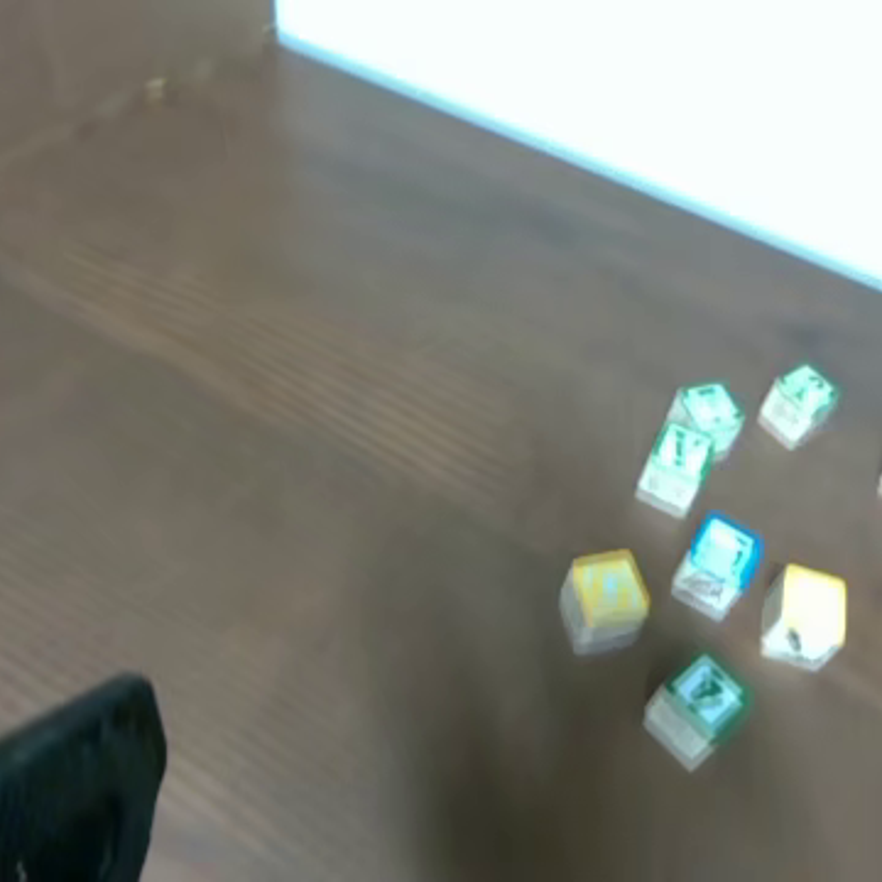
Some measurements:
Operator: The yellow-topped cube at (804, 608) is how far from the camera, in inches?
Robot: 14.6
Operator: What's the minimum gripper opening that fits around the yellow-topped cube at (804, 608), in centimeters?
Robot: 3.6
